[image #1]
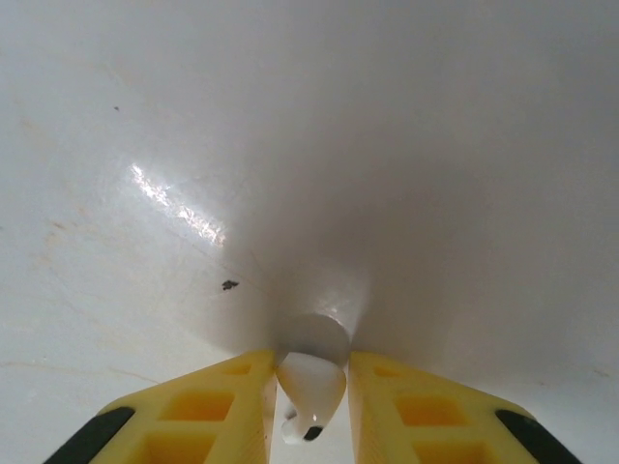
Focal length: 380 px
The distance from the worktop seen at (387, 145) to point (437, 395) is 1.8 inches.
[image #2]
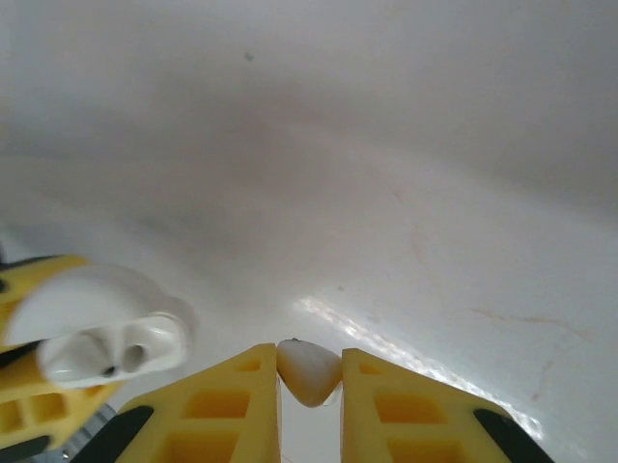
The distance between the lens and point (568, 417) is 6.2 inches.
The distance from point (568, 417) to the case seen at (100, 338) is 7.2 inches.
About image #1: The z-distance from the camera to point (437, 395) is 2.7 inches.
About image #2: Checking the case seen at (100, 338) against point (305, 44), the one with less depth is the case seen at (100, 338).
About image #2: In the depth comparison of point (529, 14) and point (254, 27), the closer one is point (529, 14).
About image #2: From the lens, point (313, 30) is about 7.6 inches away.
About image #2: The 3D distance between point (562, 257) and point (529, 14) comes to 3.9 inches.
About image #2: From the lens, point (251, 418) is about 2.4 inches away.
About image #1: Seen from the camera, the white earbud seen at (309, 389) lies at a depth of 3.3 inches.
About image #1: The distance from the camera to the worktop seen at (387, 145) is 2.7 inches.
